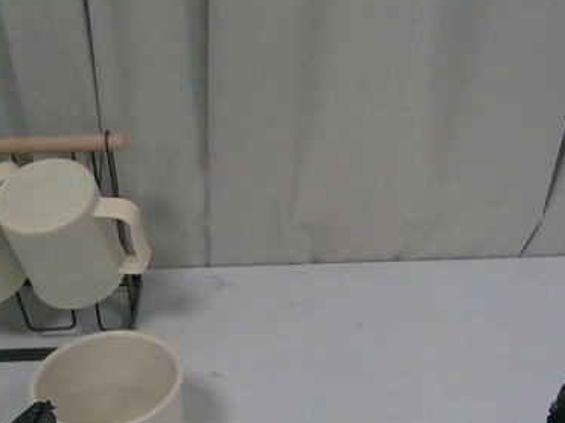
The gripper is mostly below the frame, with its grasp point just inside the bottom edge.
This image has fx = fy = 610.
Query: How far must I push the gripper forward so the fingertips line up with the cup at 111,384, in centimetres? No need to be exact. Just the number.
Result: 26
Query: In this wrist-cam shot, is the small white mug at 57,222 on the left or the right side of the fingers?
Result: left
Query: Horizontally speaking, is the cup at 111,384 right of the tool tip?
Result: Nope
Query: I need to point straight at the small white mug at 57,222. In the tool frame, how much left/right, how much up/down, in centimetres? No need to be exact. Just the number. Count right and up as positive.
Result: -13, -11
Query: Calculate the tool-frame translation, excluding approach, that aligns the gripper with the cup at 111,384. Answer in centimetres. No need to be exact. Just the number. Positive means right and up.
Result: -9, -22
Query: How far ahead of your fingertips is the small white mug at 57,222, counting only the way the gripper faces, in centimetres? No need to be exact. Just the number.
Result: 31
